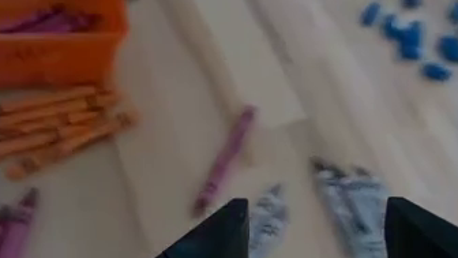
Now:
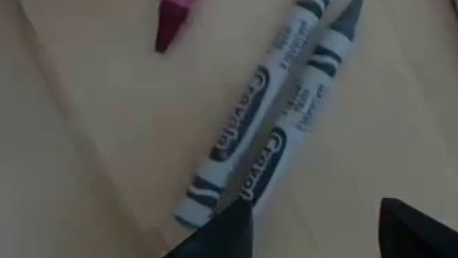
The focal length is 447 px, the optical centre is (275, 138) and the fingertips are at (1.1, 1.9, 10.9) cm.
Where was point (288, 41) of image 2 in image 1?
[252, 220]
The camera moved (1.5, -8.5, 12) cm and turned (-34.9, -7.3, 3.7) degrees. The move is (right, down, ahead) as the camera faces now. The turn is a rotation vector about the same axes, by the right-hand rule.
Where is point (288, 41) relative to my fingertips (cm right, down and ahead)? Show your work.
Same point in image 1: (252, 220)
Lens distortion: small
Corrected for the turn = (252, 220) rotated by (34.9, 7.3, -3.7) degrees = (308, -67)
Shift in y = -67 - 41 = -108 px
Pixels from centre = -67 - 138 = -205 px
Depth = (focal length * move down - pixels from centre * move ahead) / shift = (447 * (-8.5) - (-205) * 12) / (-108) = (-3799.5 - (-2460)) / (-108) = -1339.5 / (-108) = 12.4 cm
Right of the camera = (x - centre x) * depth / focal length = (288 - 275) * 12.4 / 447 = 0.4 cm
Down from the camera = (y - centre y) * depth / focal length = (41 - 138) * 12.4 / 447 = -2.7 cm
Offset = (right, down, depth) - fingertips = (0.4, -2.7, 12.4) - (1.1, 1.9, 10.9) = (-0.7, -4.6, 1.5) cm
Would the fingertips close on that exact spot? no
